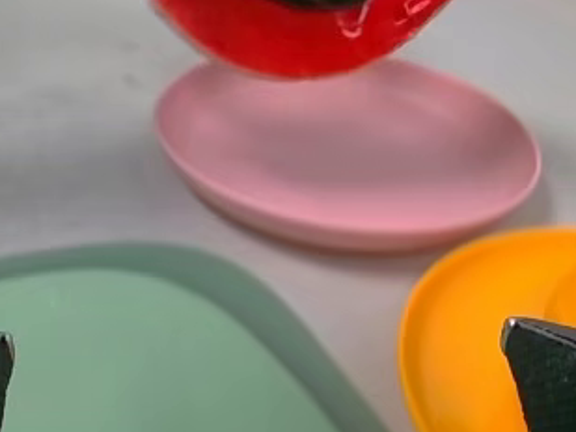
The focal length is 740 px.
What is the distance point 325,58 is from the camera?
1.111 ft

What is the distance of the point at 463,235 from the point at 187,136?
147 millimetres

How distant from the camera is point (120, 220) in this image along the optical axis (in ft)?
1.082

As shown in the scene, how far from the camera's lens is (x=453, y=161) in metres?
0.405

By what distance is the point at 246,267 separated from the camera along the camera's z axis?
31.1 centimetres

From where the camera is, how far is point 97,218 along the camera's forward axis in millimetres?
329

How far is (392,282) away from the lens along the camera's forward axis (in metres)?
0.316

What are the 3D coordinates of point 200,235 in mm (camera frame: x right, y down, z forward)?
(-39, 9, 328)

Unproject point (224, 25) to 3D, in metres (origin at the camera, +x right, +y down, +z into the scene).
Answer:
(-0.028, -0.080, 0.323)

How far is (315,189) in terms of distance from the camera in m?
0.365

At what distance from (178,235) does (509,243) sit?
0.464ft

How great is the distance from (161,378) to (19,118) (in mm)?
212

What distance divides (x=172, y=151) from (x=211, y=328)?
11.1cm

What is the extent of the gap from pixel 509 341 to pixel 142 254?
223mm

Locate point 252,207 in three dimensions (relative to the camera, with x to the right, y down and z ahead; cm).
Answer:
(-1.6, -0.3, 32.5)

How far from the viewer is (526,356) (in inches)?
4.00

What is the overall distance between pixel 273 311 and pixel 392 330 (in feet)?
0.152

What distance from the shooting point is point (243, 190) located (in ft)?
1.167
